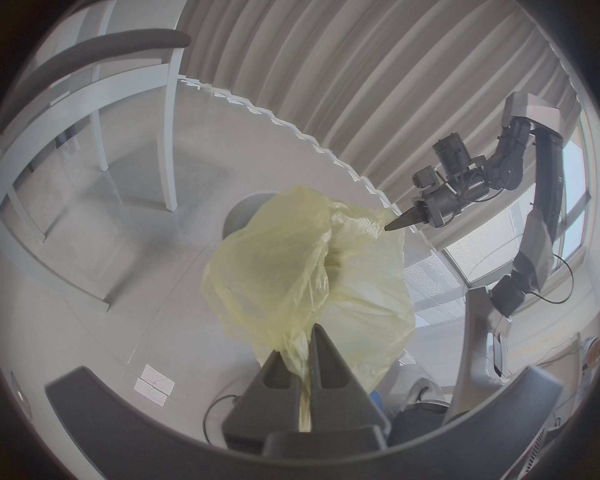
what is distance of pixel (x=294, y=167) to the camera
861 mm
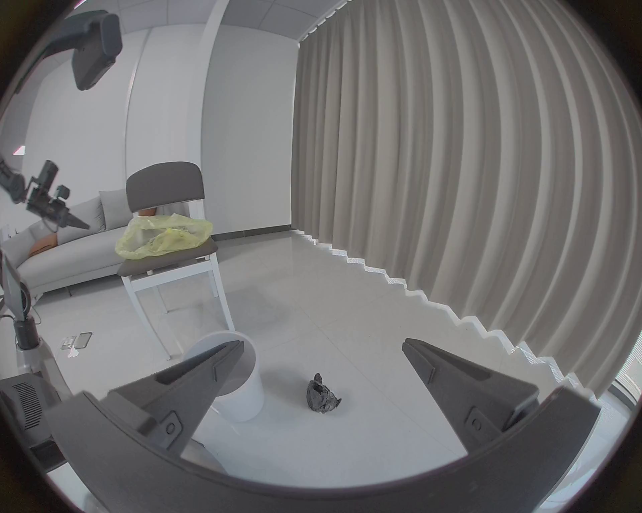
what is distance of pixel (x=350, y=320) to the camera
873 mm
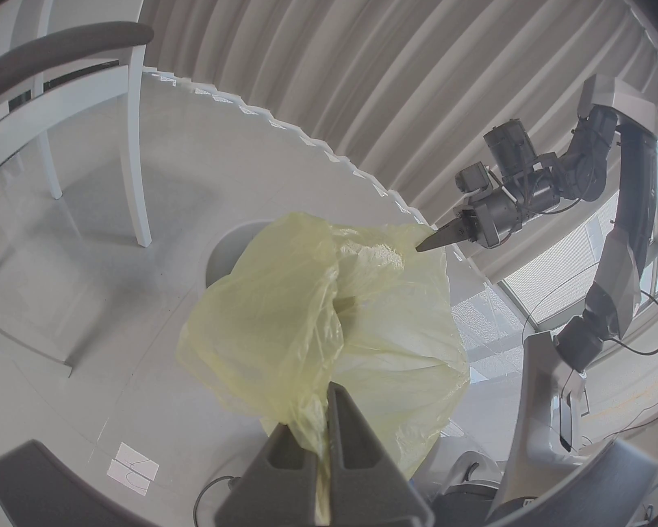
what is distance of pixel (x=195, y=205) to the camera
549 mm
